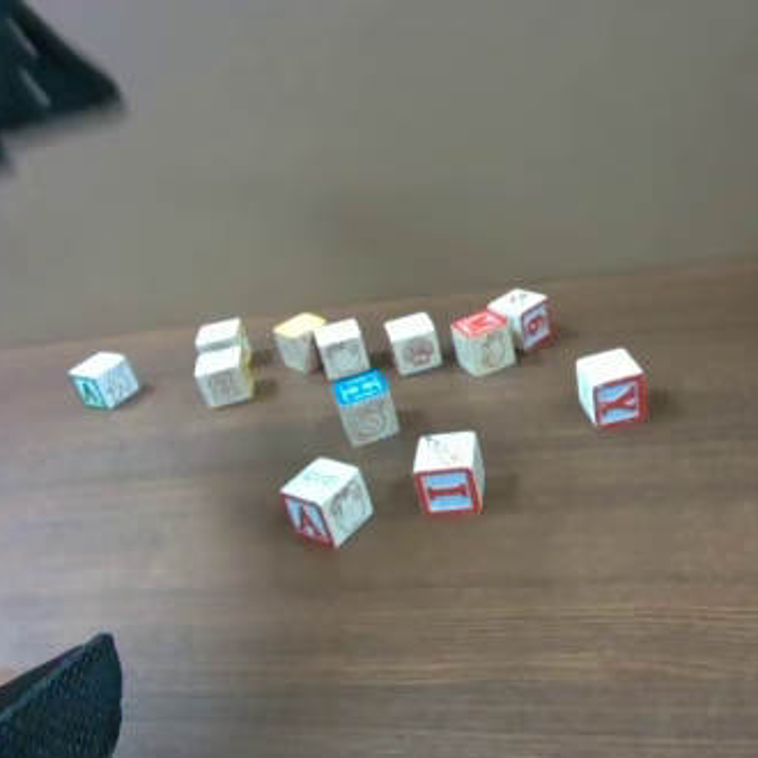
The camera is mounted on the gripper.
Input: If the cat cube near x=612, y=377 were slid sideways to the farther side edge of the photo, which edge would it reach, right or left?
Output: left
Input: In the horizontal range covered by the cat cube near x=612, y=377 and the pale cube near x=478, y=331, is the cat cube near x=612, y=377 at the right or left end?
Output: right
